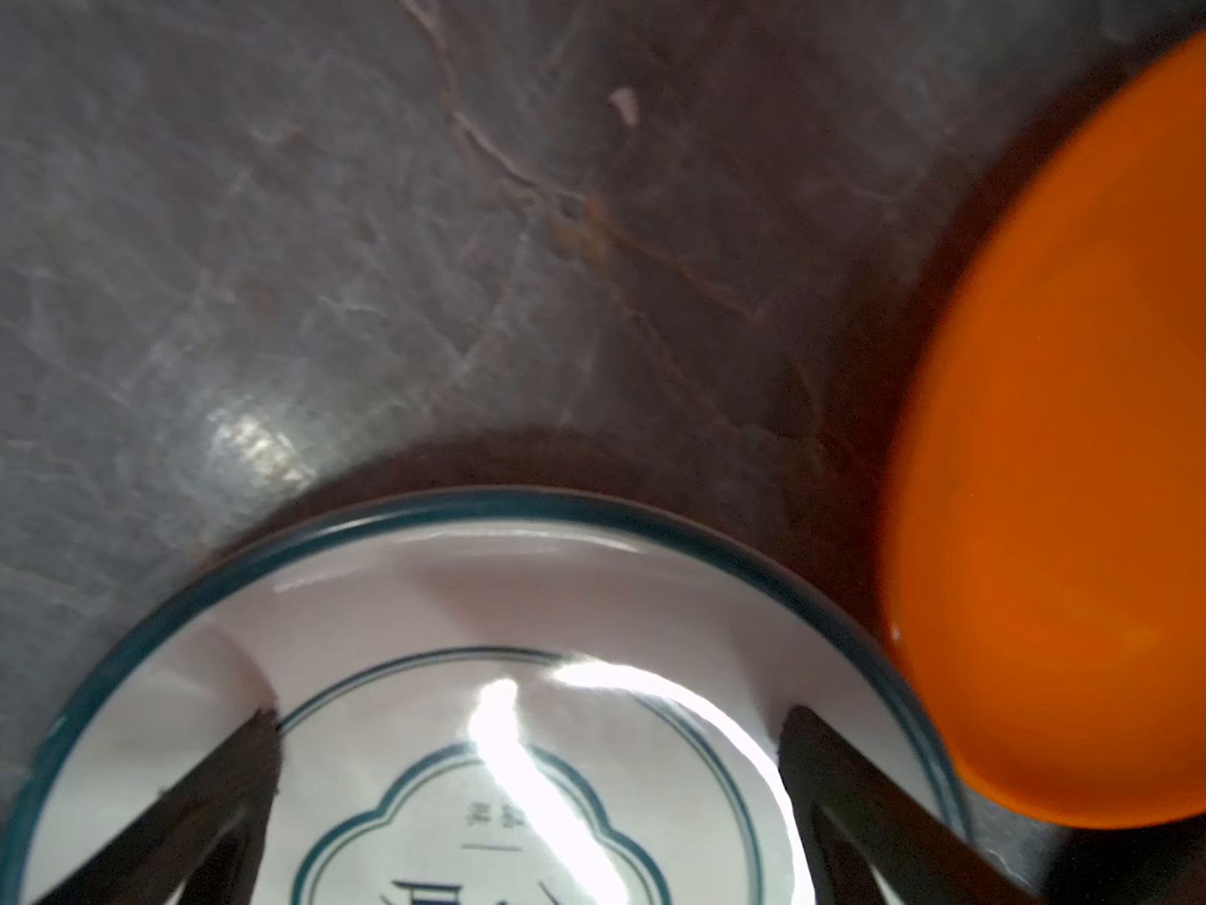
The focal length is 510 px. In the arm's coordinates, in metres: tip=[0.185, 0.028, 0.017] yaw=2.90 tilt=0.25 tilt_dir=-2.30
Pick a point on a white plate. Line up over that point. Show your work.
White plate: at (532, 667)
Spot straight below the gripper: (524, 731)
Offset right in the picture: about 0.001 m
Offset up in the picture: about 0.014 m
Picture right, in the arm's axes = (cos(yaw), sin(yaw)) = (cos(2.90), sin(2.90)) = (-0.971, 0.239)
Picture up, in the arm's axes = (-sin(yaw), cos(yaw)) = (-0.239, -0.971)
Move = offset right * picture right + offset up * picture up = 0.001 * (-0.971, 0.239) + 0.014 * (-0.239, -0.971) = (-0.004, -0.013) m
Goal = tip + move = (0.185, 0.028) + (-0.004, -0.013) = (0.181, 0.015) m
Length of the move = sqrt((-0.004)^2 + (-0.013)^2) = 0.014 m
Lined up before moving (within 0.02 m)? 0.014 < 0.02, so yes
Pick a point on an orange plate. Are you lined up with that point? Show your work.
Orange plate: at (1070, 538)
Spot straight below the gripper: (524, 731)
Offset right in the picture: about 0.115 m
Offset up in the picture: about 0.029 m
Picture right, in the arm's axes = (cos(yaw), sin(yaw)) = (cos(2.90), sin(2.90)) = (-0.971, 0.239)
Picture up, in the arm's axes = (-sin(yaw), cos(yaw)) = (-0.239, -0.971)
Move = offset right * picture right + offset up * picture up = 0.115 * (-0.971, 0.239) + 0.029 * (-0.239, -0.971) = (-0.119, -0.001) m
Goal = tip + move = (0.185, 0.028) + (-0.119, -0.001) = (0.066, 0.027) m
Length of the move = sqrt((-0.119)^2 + (-0.001)^2) = 0.119 m
Lined up (within 0.02 m)? 0.119 >= 0.02, so no
